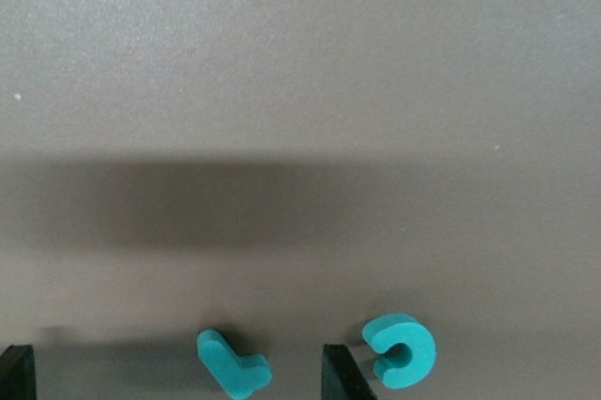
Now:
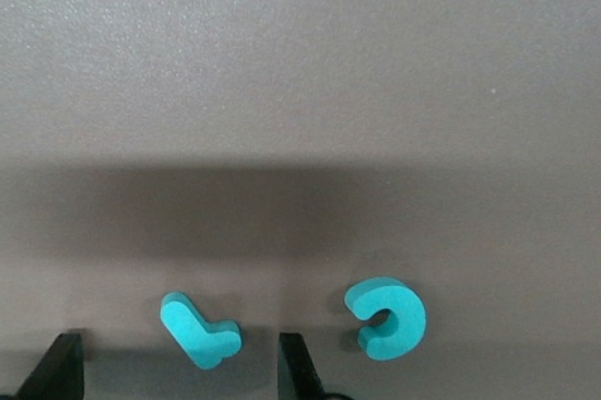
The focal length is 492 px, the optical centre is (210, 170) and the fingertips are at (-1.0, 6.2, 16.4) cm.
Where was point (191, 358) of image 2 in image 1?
[224, 390]
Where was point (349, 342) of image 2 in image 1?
[366, 371]
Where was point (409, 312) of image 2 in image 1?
[421, 345]
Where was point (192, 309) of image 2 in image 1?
[226, 346]
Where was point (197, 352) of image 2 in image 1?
[230, 384]
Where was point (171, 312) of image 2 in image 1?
[207, 350]
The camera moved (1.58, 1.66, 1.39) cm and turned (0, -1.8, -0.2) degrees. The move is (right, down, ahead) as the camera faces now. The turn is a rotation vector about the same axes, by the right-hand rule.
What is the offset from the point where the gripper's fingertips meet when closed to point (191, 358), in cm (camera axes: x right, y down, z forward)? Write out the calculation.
Match in image 1: (224, 390)
Lens distortion: small
With the camera's turn undone = (224, 390) rotated by (0, 1.8, 0.2) degrees = (239, 390)
Parallax in x = 239 - 191 = 48 px
Pixels from centre = 239 - 210 = 29 px
Depth = (focal length * move right - pixels from centre * move ahead) / parallax = (492 * 1.58 - 29 * 1.39) / 48 = (777.36 - 40.31) / 48 = 737.05 / 48 = 15.4 cm
Right of the camera = (x - centre x) * depth / focal length = (191 - 210) * 15.4 / 492 = -0.6 cm
Down from the camera = (y - centre y) * depth / focal length = (358 - 170) * 15.4 / 492 = 5.9 cm
From the fingertips = (right, down, depth) - fingertips = (-0.6, 5.9, 15.4) - (-1.0, 6.2, 16.4) = (0.4, -0.3, -1.0) cm
If I closed now, would that point be between the fingertips? yes
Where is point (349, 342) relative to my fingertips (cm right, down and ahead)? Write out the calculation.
Match in image 1: (366, 371)
Lens distortion: small
With the camera's turn undone = (366, 371) rotated by (0, 1.8, 0.2) degrees = (382, 374)
Parallax in x = 382 - 349 = 33 px
Pixels from centre = 382 - 210 = 172 px
Depth = (focal length * move right - pixels from centre * move ahead) / parallax = (492 * 1.58 - 172 * 1.39) / 33 = (777.36 - 239.08) / 33 = 538.28 / 33 = 16.3 cm
Right of the camera = (x - centre x) * depth / focal length = (349 - 210) * 16.3 / 492 = 4.6 cm
Down from the camera = (y - centre y) * depth / focal length = (342 - 170) * 16.3 / 492 = 5.7 cm
From the fingertips = (right, down, depth) - fingertips = (4.6, 5.7, 16.3) - (-1.0, 6.2, 16.4) = (5.6, -0.5, -0.1) cm
If I closed now, would that point be between the fingertips? no
